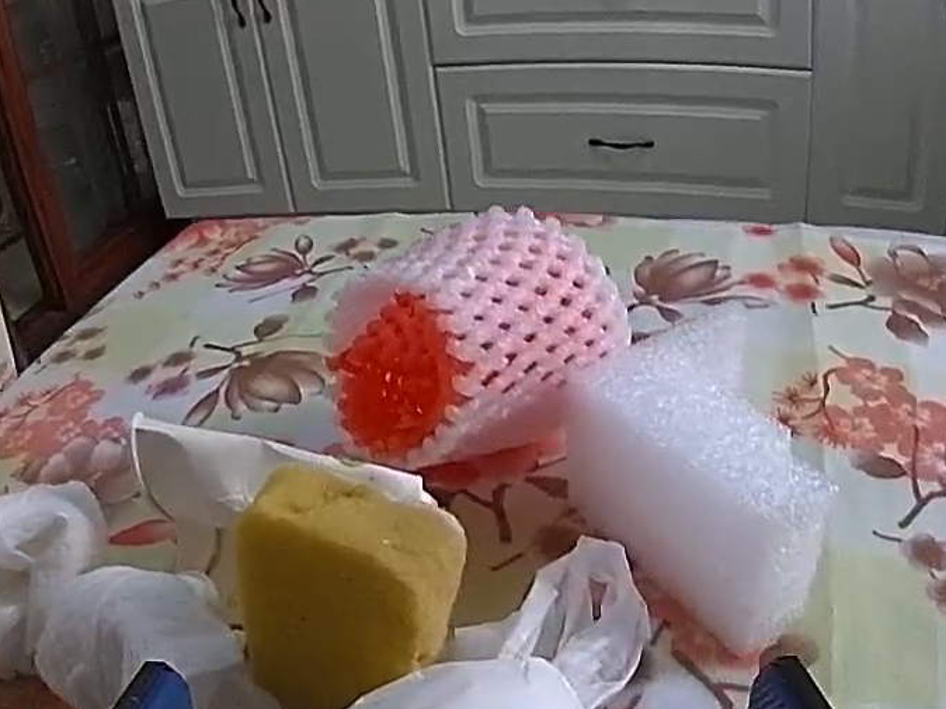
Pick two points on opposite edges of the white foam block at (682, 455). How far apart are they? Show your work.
Real span ≈ 9.0 cm
Edge pixels: (626, 351), (779, 633)
Span in pixels = √((779 − 626)² + (633 − 351)²) = 321 px
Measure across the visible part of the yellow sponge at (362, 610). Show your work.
Real span ≈ 5.1 cm
Edge pixels: (235, 568), (445, 638)
Span in pixels = √((445 − 235)² + (638 − 568)²) = 221 px
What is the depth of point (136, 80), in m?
1.802
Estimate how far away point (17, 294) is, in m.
1.929
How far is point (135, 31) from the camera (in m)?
1.718
